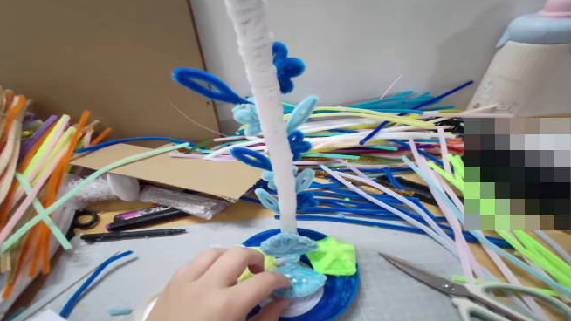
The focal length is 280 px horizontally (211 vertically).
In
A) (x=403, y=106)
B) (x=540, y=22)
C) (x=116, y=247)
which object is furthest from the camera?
(x=403, y=106)

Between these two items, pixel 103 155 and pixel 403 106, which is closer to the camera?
pixel 103 155

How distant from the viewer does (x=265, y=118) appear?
19.0 cm

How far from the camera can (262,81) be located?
0.560 ft

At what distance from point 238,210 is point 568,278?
13.86 inches

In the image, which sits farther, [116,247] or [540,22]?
[540,22]

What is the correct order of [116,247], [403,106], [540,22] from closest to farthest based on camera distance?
[116,247]
[540,22]
[403,106]

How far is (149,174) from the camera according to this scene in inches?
14.25

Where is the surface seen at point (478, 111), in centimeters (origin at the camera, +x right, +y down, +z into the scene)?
(29.1, -9.4, 44.4)

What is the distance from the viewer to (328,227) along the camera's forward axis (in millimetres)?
324

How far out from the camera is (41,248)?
0.285m

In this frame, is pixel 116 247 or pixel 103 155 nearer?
pixel 116 247

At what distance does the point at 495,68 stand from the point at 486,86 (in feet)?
0.098

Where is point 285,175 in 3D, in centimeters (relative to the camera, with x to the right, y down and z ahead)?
(-0.1, 1.8, 23.2)

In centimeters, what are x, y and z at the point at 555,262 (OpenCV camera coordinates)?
(26.1, 13.2, 25.5)

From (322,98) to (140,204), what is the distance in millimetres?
367

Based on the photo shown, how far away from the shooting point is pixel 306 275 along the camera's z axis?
23.7 cm

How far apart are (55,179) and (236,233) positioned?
243 millimetres

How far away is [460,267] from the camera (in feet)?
0.864

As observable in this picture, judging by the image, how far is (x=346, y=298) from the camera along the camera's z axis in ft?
0.740

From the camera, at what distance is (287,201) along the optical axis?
0.255 meters

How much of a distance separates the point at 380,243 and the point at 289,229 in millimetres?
109

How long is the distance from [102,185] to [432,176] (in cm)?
42.7
